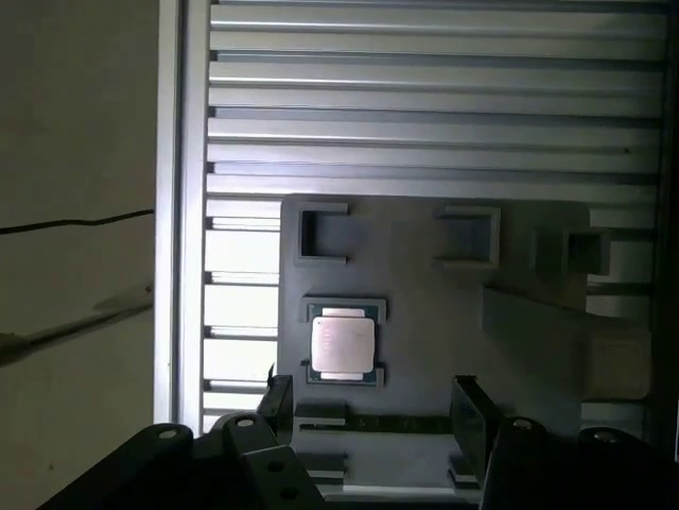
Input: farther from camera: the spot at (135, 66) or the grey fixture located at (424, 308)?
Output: I think the spot at (135, 66).
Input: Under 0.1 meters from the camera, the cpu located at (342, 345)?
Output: No.
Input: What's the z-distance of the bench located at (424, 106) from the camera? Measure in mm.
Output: 296 millimeters or so.
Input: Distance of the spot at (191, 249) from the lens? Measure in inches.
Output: 11.9 inches.
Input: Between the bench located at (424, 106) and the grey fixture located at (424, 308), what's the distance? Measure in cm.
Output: The distance is about 14.2 centimeters.
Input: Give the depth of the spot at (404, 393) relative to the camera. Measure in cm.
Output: Approximately 29.8 centimeters.
